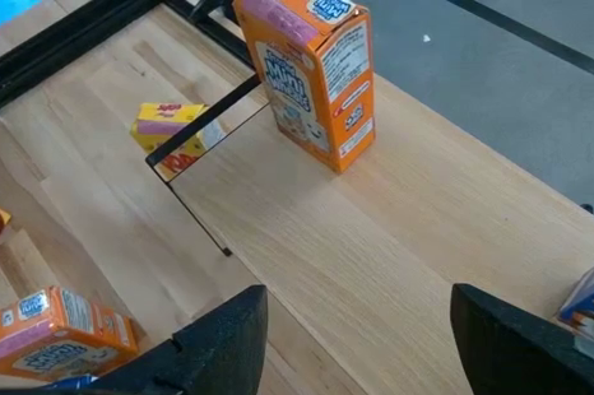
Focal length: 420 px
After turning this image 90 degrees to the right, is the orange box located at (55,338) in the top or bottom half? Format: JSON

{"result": "top"}

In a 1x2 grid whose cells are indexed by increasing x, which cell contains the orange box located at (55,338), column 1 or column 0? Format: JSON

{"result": "column 0"}

